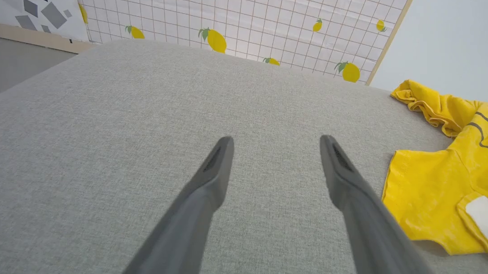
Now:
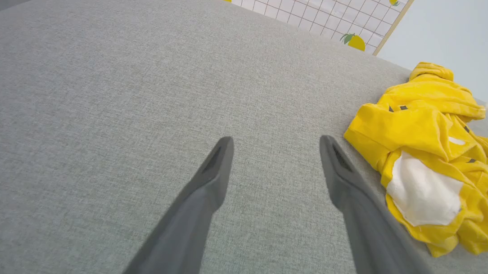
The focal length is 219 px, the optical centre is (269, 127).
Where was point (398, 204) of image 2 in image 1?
hidden
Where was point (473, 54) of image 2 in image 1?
[469, 66]
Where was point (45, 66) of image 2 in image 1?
[43, 150]
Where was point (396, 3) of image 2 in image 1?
[384, 29]
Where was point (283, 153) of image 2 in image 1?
[283, 216]
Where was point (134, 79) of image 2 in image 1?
[129, 153]
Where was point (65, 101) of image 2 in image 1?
[60, 187]
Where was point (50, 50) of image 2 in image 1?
[47, 131]
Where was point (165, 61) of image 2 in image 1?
[160, 129]
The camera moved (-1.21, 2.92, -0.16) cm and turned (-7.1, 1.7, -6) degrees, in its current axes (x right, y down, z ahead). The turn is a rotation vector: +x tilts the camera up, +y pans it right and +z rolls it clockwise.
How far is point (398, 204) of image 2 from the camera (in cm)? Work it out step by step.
In image 1: hidden, so can't triangulate
Depth ≈ 18.4 cm
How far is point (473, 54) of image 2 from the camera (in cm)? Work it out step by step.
In image 1: (469, 66)
Lens distortion: too large to triangulate
Depth ≈ 97.0 cm
